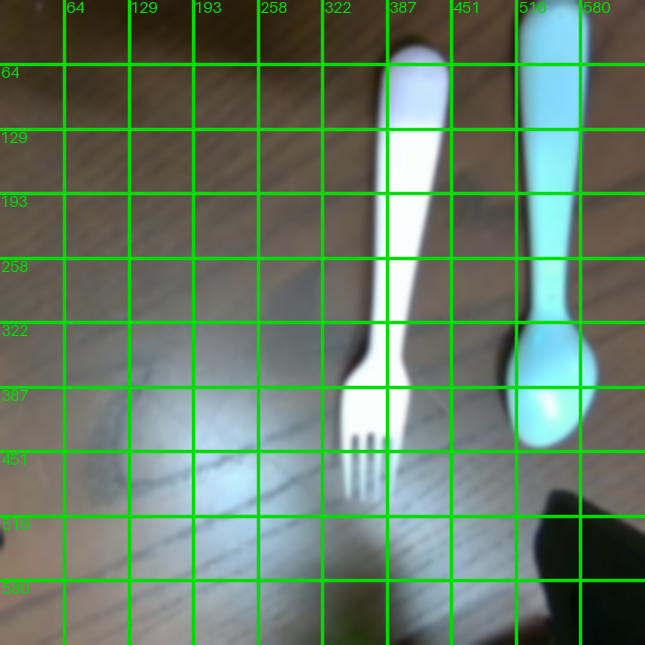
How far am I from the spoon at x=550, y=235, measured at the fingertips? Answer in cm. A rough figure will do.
It's 16 cm.

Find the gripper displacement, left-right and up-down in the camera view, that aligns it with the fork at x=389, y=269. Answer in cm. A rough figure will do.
Roughly 5 cm to the right and 0 cm up.

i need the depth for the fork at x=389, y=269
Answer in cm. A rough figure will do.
Depth: 20 cm.

